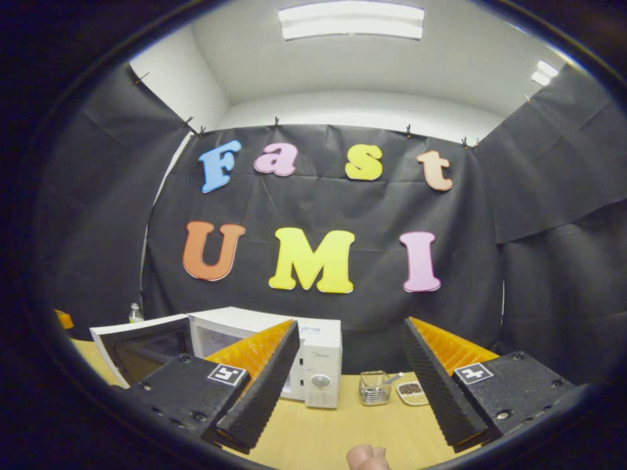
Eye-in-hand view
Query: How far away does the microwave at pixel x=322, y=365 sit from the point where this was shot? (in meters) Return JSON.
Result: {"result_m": 0.370}
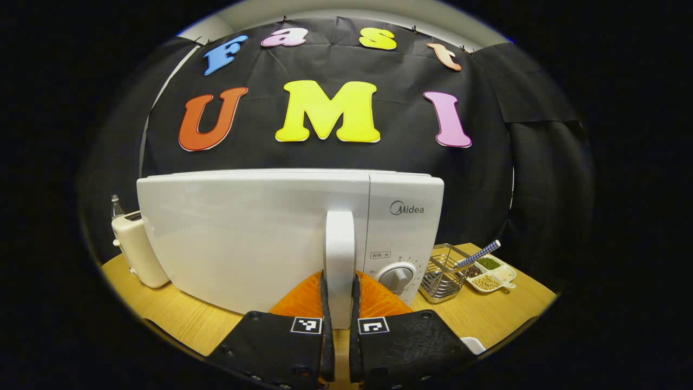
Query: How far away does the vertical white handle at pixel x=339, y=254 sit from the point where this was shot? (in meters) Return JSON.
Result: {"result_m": 0.115}
